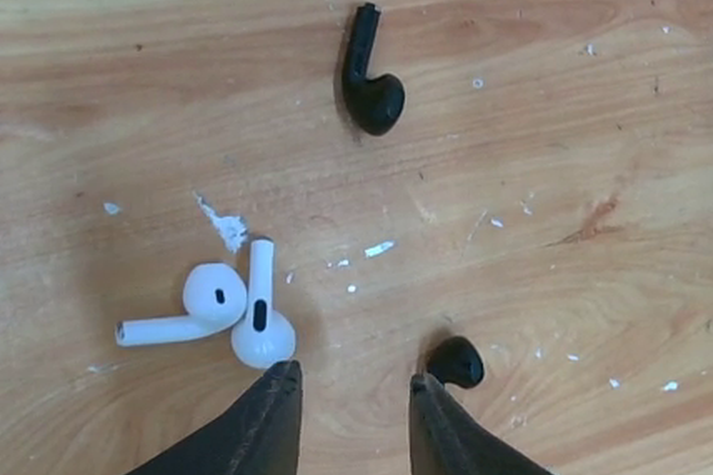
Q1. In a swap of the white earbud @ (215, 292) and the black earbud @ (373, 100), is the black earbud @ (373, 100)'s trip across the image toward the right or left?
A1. left

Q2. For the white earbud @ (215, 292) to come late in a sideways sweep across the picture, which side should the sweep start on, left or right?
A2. right

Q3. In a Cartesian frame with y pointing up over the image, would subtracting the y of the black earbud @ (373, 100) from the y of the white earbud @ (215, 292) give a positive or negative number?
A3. negative

